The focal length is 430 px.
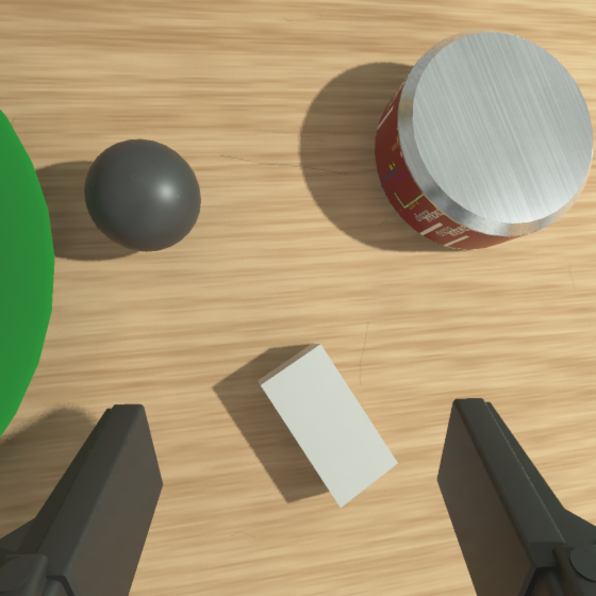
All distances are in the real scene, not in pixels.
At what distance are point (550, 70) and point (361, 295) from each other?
0.385ft

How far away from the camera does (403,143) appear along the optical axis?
0.161 metres

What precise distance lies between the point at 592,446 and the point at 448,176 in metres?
0.146

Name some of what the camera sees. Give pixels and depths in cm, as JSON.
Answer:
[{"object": "ball", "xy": [143, 195], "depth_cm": 13.7}, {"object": "can", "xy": [483, 141], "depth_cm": 16.3}, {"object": "block", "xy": [328, 423], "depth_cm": 16.2}]

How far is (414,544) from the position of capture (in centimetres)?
18.1

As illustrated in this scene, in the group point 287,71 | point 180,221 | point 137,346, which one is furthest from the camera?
point 287,71

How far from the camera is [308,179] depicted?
0.187 metres

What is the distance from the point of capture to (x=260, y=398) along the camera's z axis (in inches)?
6.91

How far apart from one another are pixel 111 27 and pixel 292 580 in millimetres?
240

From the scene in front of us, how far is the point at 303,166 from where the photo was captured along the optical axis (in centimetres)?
18.7

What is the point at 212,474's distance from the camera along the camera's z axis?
0.170 meters

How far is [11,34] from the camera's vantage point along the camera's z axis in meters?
0.172

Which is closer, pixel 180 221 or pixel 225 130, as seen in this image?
pixel 180 221

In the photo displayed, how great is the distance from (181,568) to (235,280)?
11.5 cm

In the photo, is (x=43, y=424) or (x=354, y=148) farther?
(x=354, y=148)

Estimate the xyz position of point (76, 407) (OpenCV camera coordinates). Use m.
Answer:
(-0.085, 0.042, 0.164)

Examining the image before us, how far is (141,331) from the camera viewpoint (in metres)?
0.170

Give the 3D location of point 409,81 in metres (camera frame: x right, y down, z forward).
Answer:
(0.043, -0.083, 0.163)
